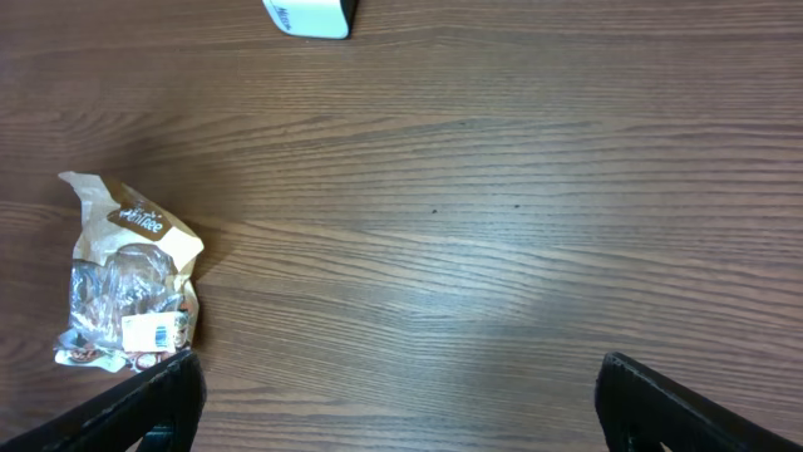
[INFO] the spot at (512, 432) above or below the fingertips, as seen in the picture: below
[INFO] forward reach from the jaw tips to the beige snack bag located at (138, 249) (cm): 28.6
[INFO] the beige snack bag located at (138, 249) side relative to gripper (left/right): left
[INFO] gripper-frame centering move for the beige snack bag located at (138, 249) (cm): left by 26.3, then down by 12.1
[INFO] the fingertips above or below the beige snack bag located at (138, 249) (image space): below
